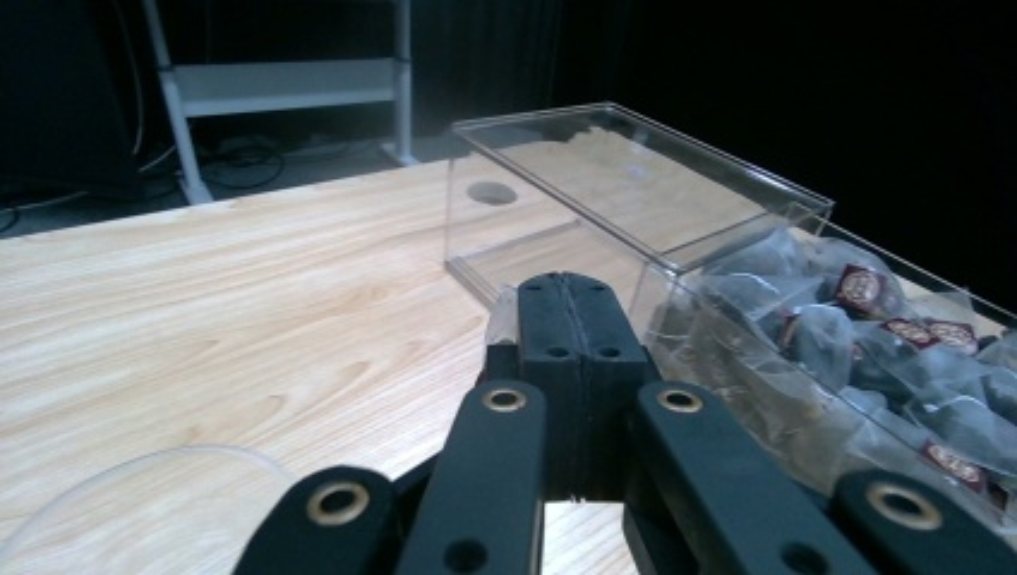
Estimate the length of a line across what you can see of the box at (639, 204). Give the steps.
Real span ≈ 23.4 cm
Opposite edges: (450, 201), (829, 208)
Apparent span = √((829 - 450)² + (208 - 201)²) = 379 px
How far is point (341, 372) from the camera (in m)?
0.30
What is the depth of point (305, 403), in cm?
27.8
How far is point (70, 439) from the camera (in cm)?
24.4
